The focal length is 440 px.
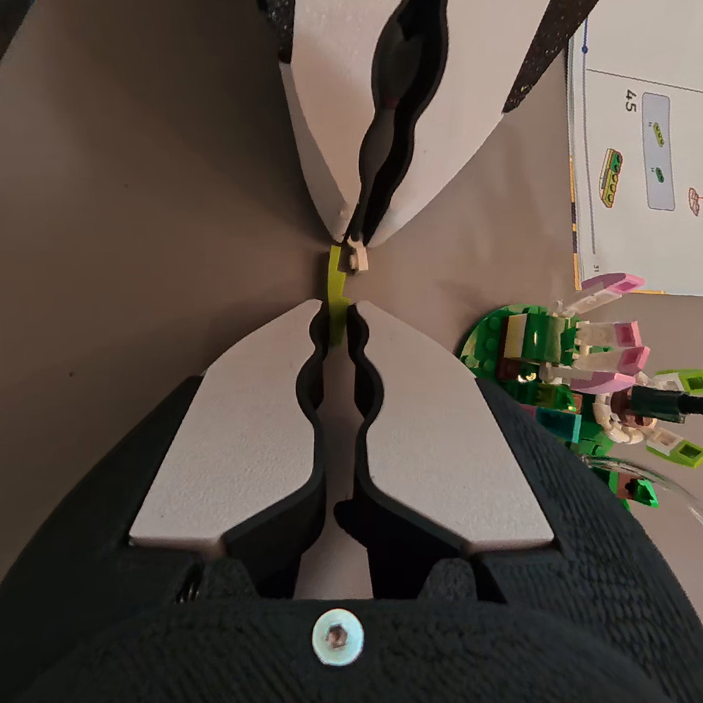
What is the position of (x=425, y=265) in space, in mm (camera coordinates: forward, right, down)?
(164, 28, -33)

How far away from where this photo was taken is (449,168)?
128 mm

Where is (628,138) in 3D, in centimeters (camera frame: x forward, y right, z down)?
(19.8, 12.6, -9.8)

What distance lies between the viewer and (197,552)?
0.06 metres

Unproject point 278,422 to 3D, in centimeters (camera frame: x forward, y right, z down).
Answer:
(8.4, -1.4, 1.3)

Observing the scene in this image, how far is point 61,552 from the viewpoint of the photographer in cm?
6.3

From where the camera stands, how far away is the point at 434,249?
0.542ft

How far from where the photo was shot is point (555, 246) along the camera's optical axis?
0.18m

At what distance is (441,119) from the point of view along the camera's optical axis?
0.12 m

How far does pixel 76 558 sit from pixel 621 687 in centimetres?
6.9

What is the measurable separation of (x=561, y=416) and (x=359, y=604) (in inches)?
3.86

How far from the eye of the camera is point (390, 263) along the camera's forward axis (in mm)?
159

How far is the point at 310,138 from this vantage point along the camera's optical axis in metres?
0.12

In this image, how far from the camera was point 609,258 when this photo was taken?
193mm

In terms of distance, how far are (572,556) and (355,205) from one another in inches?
4.11
